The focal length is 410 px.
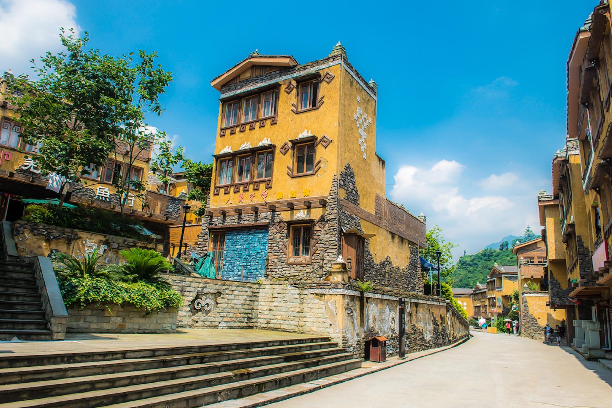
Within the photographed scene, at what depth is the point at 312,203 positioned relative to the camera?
17.4 metres

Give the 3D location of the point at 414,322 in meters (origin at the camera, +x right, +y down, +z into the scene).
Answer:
(5.19, 5.66, 19.39)

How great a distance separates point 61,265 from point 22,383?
20.3 ft

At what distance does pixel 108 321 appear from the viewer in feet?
32.3

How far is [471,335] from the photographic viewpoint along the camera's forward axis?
36.2 metres

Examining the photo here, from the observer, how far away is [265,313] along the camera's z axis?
49.5 feet

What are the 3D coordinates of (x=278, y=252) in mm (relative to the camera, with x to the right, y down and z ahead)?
(-1219, 2138, 17734)

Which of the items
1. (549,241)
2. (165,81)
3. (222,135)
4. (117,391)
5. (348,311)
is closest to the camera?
(117,391)

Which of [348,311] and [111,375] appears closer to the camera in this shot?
[111,375]

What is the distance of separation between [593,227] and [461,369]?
28.5 feet

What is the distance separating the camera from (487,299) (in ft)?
214

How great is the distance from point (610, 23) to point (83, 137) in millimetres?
16705

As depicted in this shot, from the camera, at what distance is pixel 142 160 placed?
24938 mm

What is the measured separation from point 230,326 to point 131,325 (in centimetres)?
438

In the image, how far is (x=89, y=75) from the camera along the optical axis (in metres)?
15.2

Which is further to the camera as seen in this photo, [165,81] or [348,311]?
[165,81]

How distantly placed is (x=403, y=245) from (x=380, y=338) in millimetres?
9728

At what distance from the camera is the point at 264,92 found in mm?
20312

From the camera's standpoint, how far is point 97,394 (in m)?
6.07

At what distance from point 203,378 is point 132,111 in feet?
37.8

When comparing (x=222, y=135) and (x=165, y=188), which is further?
(x=165, y=188)

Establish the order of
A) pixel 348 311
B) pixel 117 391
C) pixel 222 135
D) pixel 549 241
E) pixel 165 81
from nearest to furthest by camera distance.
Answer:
pixel 117 391 < pixel 348 311 < pixel 165 81 < pixel 222 135 < pixel 549 241

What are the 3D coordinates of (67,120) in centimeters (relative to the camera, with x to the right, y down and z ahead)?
(-891, -313, 1517)
